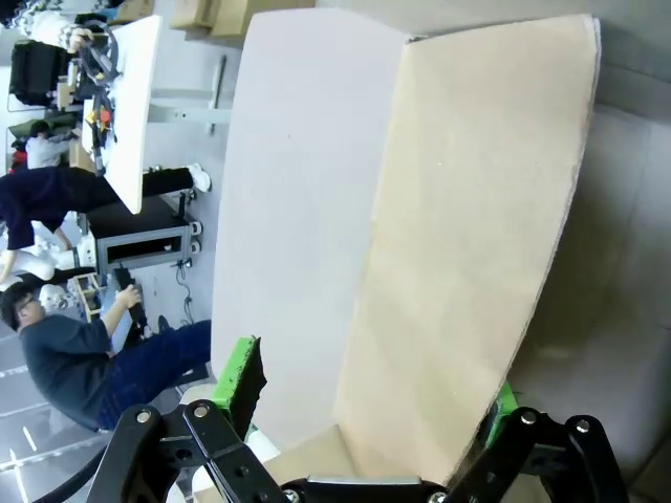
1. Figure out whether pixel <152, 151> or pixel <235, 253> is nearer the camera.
pixel <235, 253>
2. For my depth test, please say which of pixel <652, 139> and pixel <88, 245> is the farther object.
pixel <88, 245>
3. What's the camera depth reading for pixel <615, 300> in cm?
20 centimetres
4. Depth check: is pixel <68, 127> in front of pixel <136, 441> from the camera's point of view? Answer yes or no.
no
